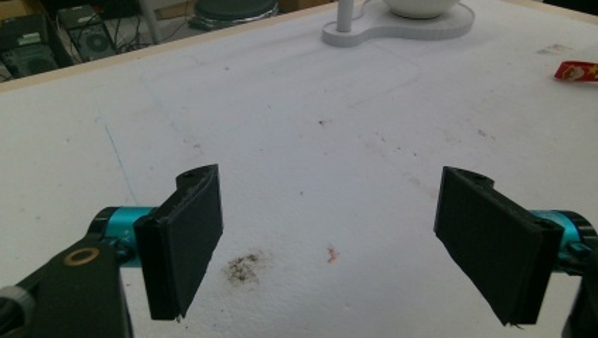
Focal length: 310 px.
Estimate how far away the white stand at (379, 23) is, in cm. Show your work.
Physical size ≈ 20.8 cm
Edges: (329, 23), (471, 23)
Apparent size = 471 − 329 = 142 px
Distance = focal length × physical size / apparent size = 310 × 20.8 / 142 = 45.4 cm
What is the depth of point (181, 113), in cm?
31.1
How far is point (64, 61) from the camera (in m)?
1.33
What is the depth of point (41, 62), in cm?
122.4
